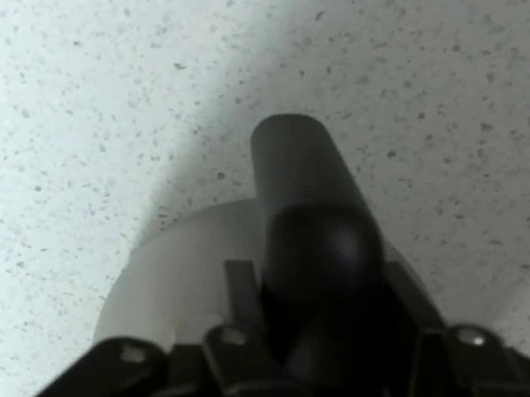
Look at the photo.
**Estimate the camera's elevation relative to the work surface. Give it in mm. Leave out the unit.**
298

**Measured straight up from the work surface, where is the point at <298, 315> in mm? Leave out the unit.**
161

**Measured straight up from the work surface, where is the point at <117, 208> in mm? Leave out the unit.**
0

